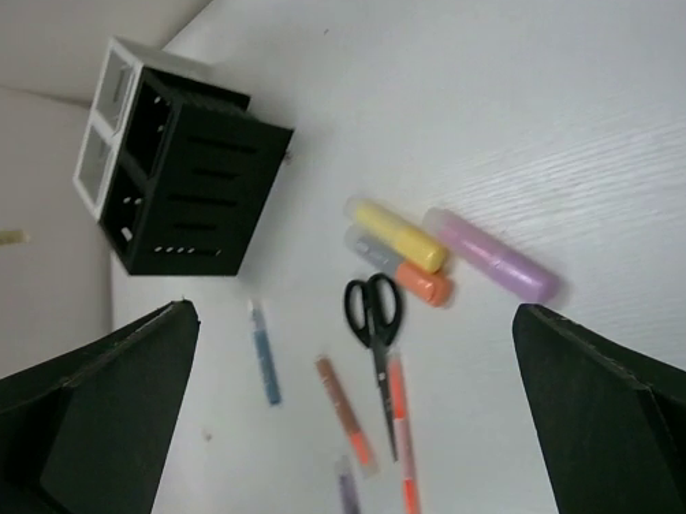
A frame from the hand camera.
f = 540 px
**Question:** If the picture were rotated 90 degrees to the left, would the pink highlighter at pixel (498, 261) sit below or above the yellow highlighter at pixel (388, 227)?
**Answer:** above

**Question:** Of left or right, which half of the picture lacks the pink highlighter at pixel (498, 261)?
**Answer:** left

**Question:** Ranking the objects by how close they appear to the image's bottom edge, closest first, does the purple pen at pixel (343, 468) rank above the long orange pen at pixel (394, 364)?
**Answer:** yes

